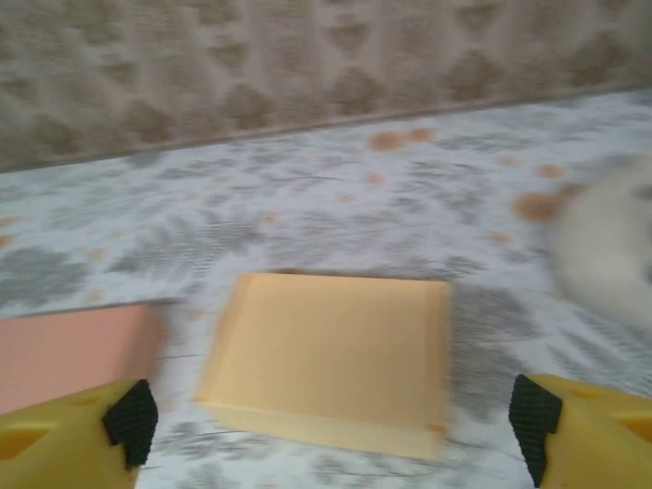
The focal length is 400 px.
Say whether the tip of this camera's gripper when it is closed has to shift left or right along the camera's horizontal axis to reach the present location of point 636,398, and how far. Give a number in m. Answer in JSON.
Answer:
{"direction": "right", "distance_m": 0.058}

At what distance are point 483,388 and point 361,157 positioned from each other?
0.277 m

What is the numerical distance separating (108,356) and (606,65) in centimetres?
59.6

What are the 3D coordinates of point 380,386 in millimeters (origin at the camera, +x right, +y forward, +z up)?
(30, 233, -83)

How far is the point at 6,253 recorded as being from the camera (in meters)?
0.436

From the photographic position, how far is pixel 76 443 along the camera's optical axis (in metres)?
0.066

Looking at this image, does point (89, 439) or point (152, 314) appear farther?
point (152, 314)

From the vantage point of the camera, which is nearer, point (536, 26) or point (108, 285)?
point (108, 285)

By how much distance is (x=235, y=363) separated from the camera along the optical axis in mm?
259

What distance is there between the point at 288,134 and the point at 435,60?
197 millimetres

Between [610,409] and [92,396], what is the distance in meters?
0.099

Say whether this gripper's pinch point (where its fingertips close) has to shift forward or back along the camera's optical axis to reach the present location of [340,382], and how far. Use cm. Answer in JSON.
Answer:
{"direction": "forward", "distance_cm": 14.5}

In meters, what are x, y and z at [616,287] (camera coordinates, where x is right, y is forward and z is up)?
(0.180, 0.246, -0.027)

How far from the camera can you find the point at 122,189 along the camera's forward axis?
48.1 cm

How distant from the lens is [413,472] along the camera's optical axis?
0.238 metres

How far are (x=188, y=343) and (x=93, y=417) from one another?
0.266m

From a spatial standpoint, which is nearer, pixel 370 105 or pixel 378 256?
pixel 378 256

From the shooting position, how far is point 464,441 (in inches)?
9.62

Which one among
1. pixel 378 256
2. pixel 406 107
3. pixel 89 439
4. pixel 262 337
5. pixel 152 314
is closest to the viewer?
pixel 89 439

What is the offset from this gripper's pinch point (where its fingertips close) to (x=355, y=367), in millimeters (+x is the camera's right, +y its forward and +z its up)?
(15, 150, -40)

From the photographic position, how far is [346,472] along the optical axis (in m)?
0.243

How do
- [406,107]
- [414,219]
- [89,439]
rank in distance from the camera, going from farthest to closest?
[406,107], [414,219], [89,439]

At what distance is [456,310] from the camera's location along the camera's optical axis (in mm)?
305

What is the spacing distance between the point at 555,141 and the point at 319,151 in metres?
0.257

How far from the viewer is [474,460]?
0.776ft

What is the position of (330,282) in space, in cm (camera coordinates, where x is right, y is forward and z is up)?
(0.1, 28.9, -2.8)

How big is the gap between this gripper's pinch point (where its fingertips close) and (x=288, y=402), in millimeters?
156
